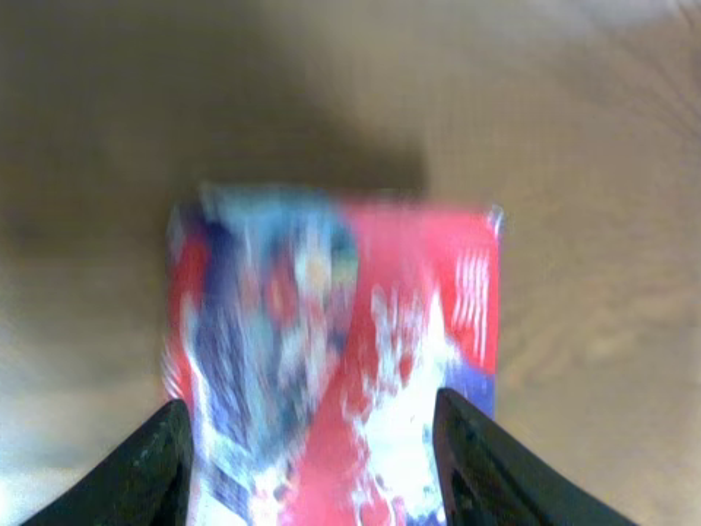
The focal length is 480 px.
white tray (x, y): No white tray visible.
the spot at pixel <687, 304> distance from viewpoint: 20.2 inches.
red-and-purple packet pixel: <335, 336>
